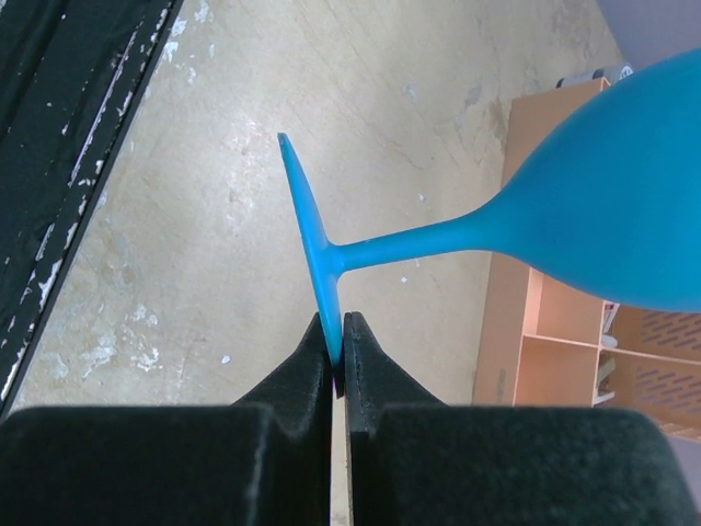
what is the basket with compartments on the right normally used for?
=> storing and sorting small items
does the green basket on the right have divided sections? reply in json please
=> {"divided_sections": true, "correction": "the basket is a peachy orange, not green"}
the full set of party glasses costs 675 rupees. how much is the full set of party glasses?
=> the full set costs 675 rupees.
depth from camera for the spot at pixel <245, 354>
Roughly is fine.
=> 29cm
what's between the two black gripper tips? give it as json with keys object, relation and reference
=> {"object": "the flat foot of a blue stemmed glass", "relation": "between", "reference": "the two black gripper tips"}
